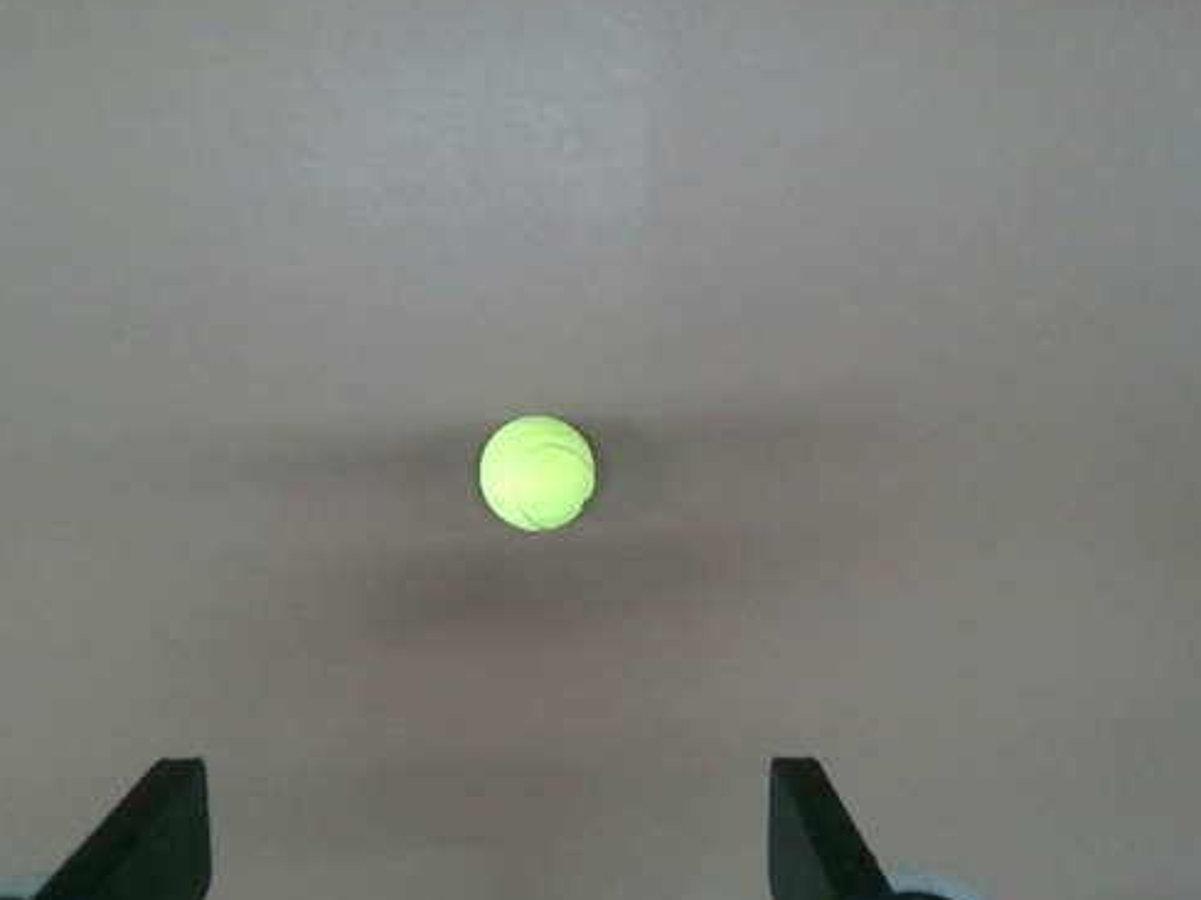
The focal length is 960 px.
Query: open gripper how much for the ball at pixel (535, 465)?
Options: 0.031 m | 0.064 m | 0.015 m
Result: 0.064 m
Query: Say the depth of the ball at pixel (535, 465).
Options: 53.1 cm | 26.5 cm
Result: 53.1 cm
